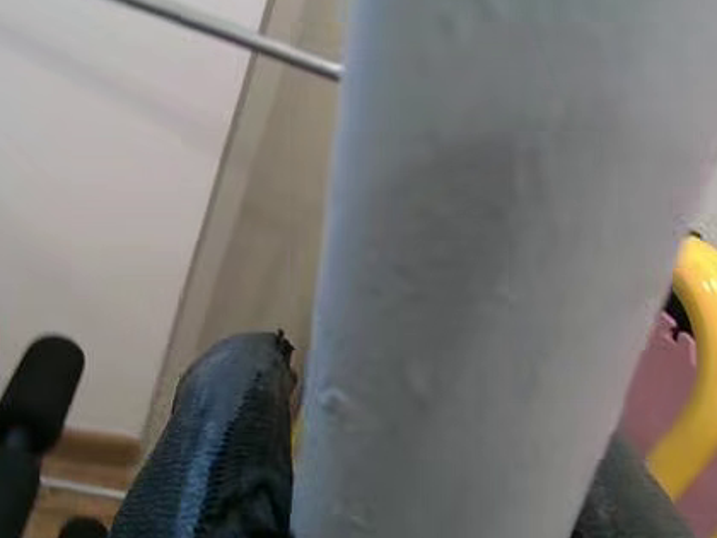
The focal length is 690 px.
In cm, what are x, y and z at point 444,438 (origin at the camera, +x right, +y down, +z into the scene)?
(0.8, 1.5, 6.0)

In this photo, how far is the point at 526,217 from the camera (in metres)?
0.057

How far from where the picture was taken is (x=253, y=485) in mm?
62

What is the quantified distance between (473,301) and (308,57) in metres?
0.531

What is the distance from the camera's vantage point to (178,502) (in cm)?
6.0

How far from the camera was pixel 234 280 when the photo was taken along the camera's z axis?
99.3 centimetres

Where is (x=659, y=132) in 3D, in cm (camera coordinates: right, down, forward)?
(2.4, -1.1, 5.7)

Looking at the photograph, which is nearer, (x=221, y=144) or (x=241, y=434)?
(x=241, y=434)

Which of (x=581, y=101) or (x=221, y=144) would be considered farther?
(x=221, y=144)

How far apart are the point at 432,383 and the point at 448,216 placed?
15 mm

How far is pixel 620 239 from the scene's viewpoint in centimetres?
6.0

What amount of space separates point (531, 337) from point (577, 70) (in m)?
0.022

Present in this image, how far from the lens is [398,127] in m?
0.058

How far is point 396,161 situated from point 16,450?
2.054ft

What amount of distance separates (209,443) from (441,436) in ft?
0.075

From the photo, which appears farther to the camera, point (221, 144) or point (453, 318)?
point (221, 144)

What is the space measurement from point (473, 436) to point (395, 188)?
0.075 ft

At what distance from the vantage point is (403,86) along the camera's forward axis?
57 millimetres

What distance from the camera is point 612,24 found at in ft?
0.174

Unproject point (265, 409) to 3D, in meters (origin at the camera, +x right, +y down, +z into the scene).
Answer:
(-0.010, 0.015, 0.073)

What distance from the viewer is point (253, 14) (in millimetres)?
834
